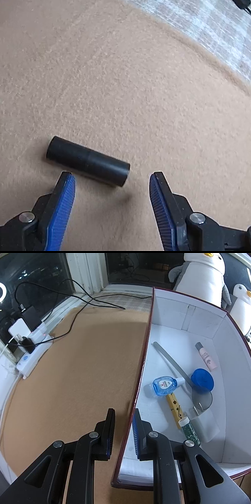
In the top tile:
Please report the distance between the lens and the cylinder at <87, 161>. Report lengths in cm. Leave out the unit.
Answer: 12.8
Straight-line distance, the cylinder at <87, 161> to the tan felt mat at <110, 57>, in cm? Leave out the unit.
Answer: 8.3
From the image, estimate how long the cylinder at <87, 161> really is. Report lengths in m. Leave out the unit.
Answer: 0.053
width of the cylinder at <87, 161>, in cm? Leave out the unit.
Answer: 1.6
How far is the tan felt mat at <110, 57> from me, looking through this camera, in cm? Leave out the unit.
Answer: 16.0
